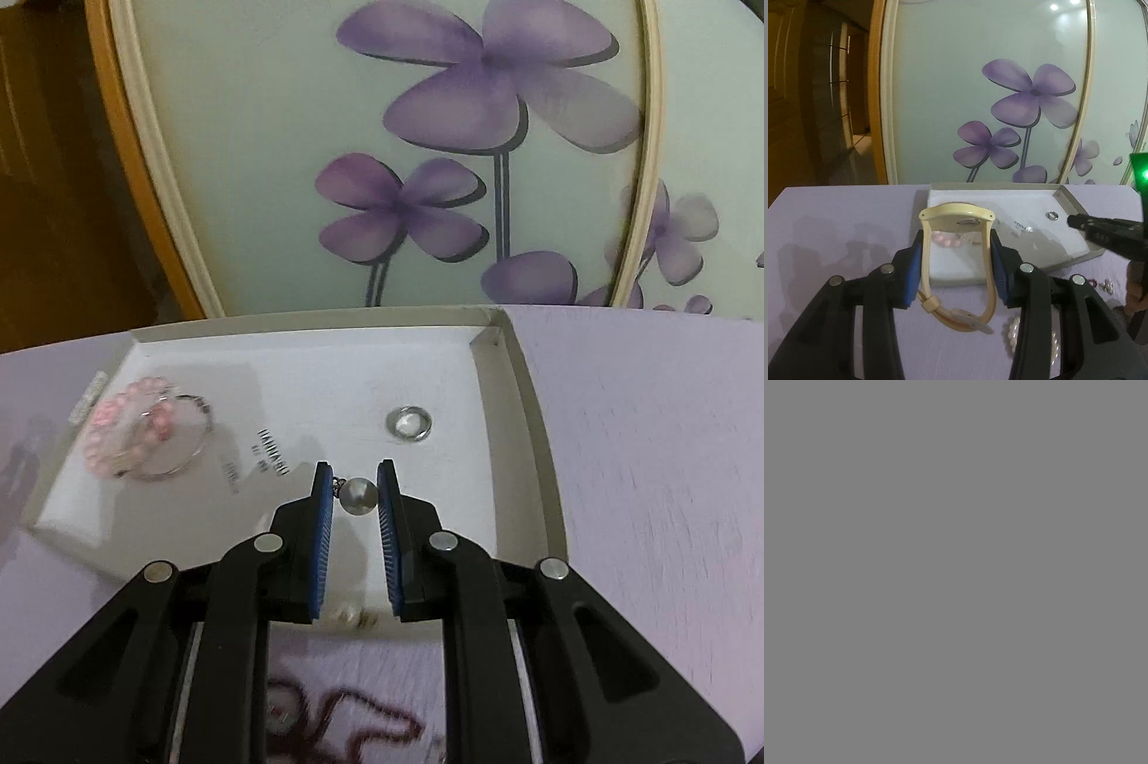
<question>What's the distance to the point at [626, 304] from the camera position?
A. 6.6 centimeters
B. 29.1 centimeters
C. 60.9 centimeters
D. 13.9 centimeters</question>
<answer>C.</answer>
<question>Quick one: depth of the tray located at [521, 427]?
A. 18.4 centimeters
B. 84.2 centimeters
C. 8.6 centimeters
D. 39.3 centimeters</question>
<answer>A.</answer>
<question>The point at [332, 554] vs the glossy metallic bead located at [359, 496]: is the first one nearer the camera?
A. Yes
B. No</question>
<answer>B.</answer>
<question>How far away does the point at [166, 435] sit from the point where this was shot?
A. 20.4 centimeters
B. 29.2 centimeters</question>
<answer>A.</answer>
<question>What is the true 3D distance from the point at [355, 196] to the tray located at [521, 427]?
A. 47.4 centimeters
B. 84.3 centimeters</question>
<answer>A.</answer>
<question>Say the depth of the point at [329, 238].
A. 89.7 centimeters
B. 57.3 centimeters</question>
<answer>B.</answer>
